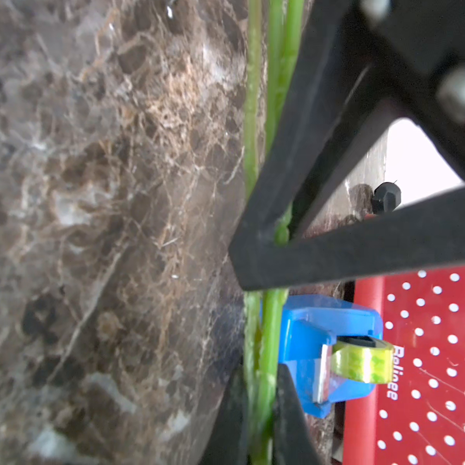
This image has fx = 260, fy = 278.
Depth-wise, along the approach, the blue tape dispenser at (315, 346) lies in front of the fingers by 0.028 meters.
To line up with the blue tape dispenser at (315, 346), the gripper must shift right.
